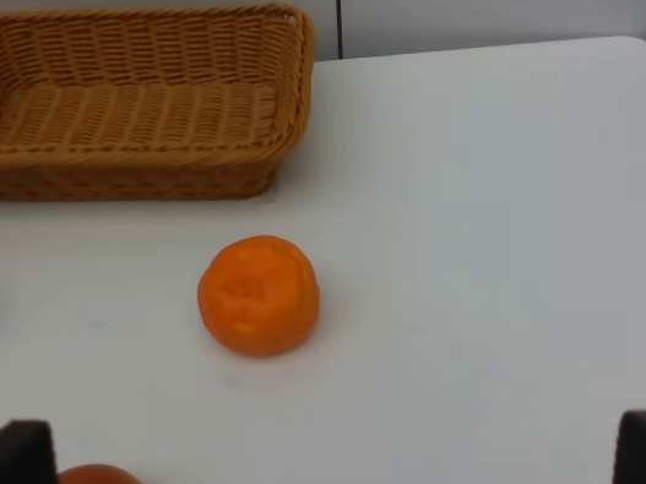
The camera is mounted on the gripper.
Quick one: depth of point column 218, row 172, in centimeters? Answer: It's 51.3 centimeters away.
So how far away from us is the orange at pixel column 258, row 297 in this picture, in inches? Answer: Roughly 16.4 inches.
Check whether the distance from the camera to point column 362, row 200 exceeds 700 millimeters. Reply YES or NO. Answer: NO
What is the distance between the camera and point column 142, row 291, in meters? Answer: Maybe 0.494 meters.
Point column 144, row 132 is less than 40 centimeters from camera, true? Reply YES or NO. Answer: NO
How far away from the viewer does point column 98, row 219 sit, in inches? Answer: Depth: 21.6 inches.
